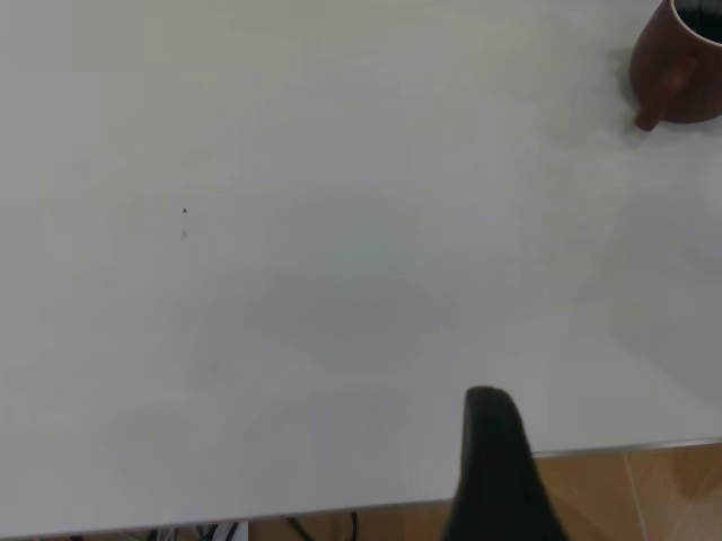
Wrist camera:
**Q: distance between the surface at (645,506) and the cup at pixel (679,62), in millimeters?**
1102 mm.

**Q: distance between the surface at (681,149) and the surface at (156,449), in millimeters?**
464 mm.

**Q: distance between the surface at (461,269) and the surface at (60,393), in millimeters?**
299 mm.

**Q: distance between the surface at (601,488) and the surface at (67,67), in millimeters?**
1225 mm.

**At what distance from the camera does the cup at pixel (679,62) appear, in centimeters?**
51.2 cm.

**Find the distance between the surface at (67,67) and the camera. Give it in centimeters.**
60.5 cm.

